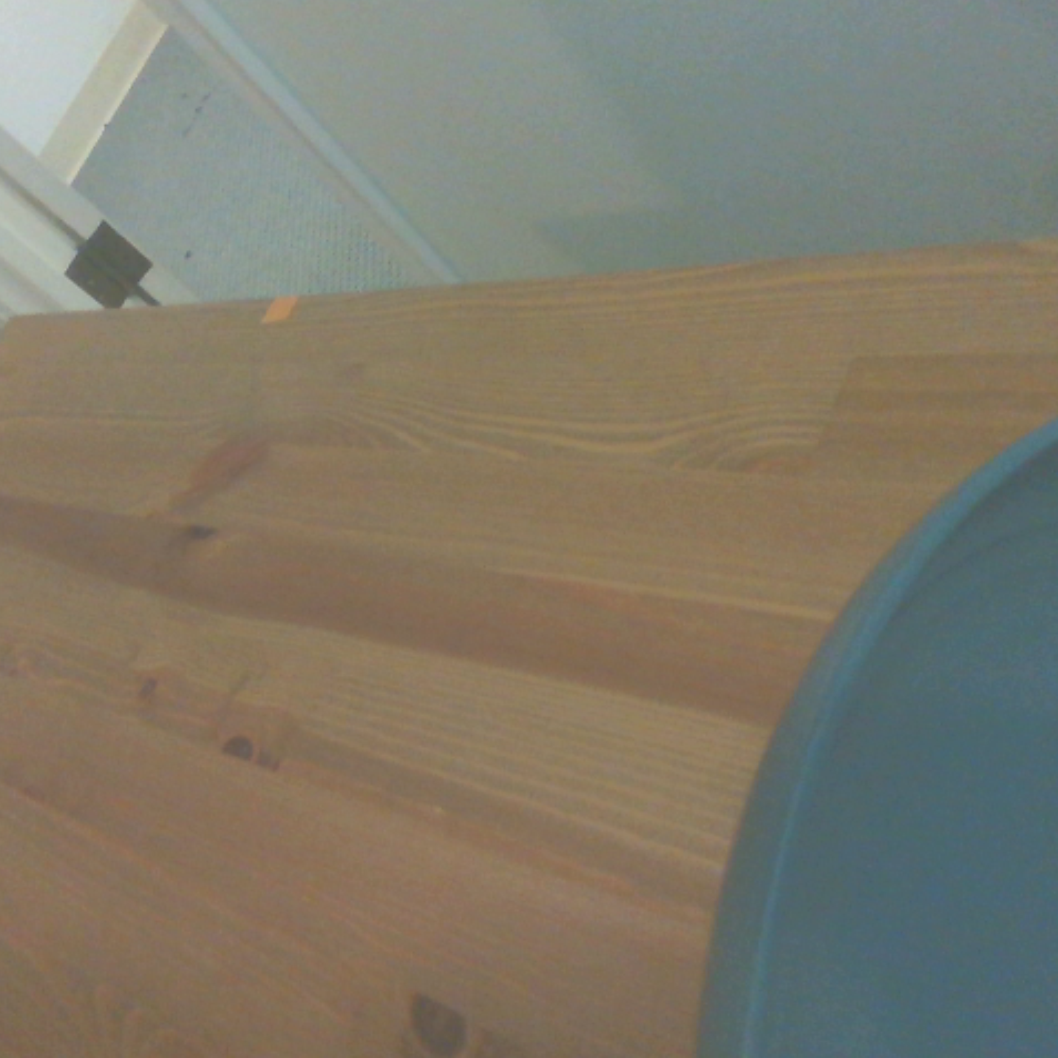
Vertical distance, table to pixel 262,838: 0.0 inches
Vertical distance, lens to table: 12.3 inches
